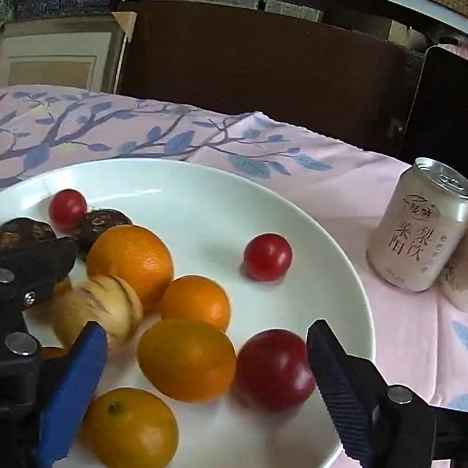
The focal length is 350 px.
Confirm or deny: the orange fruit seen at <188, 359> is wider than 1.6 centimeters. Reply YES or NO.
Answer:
YES
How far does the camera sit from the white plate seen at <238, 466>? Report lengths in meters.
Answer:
around 0.124 meters
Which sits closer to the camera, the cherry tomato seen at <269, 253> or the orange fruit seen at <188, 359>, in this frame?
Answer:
the orange fruit
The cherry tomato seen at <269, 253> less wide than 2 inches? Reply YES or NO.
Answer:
YES
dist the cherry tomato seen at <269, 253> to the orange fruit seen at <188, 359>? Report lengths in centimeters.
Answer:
around 10.2 centimeters
